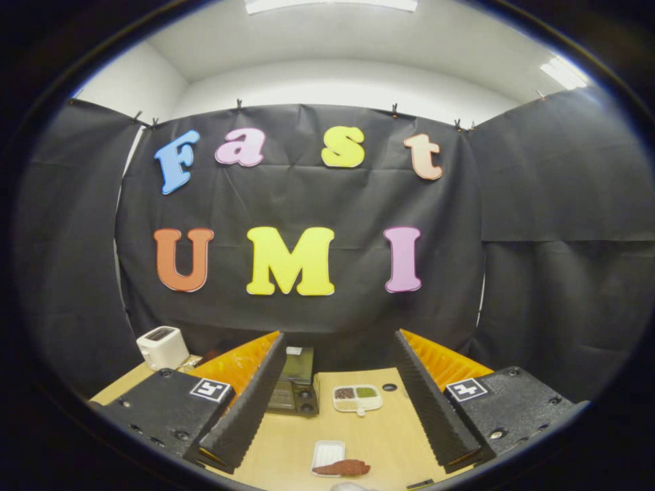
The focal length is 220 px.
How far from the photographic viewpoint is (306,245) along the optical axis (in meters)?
0.865

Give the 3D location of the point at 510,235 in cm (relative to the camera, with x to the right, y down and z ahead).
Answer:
(74.2, -5.1, 66.1)

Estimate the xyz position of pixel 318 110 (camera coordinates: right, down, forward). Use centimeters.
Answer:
(-5.4, -74.7, 86.9)

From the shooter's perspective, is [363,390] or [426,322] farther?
[426,322]

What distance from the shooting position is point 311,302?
837 millimetres

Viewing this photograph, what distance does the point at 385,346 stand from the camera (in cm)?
82.0

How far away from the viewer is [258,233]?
2.810 feet

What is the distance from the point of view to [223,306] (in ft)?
2.653

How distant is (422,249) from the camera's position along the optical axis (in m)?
0.849

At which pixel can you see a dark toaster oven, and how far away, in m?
(293, 390), 0.413 m

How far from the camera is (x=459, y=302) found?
2.696 feet

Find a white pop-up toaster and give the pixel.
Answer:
(162, 346)

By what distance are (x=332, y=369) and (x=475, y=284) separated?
30.53 inches

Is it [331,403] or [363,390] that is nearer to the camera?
[331,403]

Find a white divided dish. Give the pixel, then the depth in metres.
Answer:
(357, 398), 0.540 metres

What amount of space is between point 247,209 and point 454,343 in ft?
3.814

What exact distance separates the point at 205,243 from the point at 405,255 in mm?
837

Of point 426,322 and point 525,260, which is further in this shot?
point 426,322

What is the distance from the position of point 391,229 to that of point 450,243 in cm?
28.1

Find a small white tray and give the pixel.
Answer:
(327, 451)

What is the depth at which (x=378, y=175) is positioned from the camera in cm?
87.8
